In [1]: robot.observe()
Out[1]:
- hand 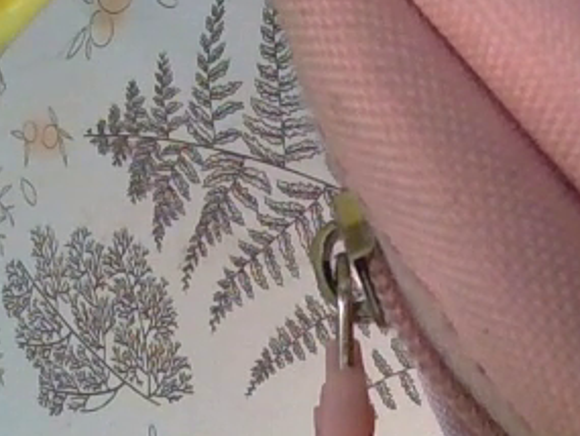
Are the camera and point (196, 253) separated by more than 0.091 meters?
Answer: Yes
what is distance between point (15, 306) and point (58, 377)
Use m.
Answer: 0.027 meters
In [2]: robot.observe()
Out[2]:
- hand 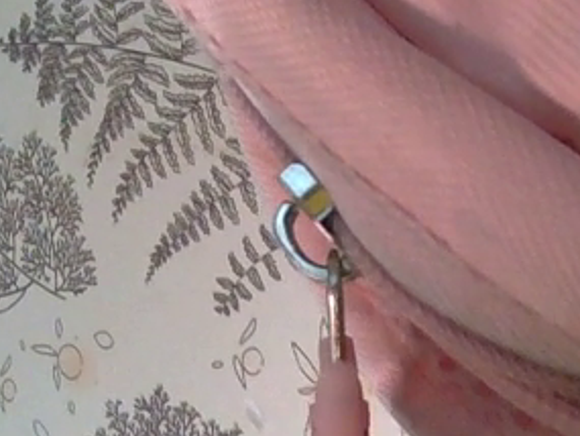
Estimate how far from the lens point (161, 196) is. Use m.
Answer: 0.192 meters
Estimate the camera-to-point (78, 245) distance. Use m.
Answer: 0.206 meters
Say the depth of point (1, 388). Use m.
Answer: 0.221 meters
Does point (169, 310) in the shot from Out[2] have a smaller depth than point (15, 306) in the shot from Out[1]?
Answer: Yes
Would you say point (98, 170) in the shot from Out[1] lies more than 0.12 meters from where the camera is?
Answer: Yes
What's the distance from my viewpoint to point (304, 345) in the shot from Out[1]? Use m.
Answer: 0.172 meters
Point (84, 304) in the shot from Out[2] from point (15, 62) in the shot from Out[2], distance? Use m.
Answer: 0.069 meters
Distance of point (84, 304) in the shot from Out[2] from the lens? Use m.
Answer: 0.205 meters
